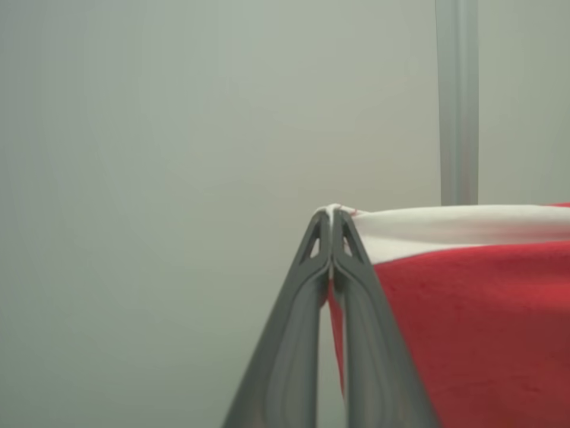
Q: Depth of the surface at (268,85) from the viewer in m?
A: 0.390 meters.
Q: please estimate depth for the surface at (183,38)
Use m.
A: Somewhere near 0.374 meters.
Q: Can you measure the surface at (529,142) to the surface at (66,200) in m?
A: Estimated: 0.702 meters.
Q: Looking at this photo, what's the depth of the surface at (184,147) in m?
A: It's about 0.404 meters away.
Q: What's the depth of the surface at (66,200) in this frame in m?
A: Looks like 0.415 meters.
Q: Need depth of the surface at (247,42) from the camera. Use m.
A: I'd say 0.380 meters.
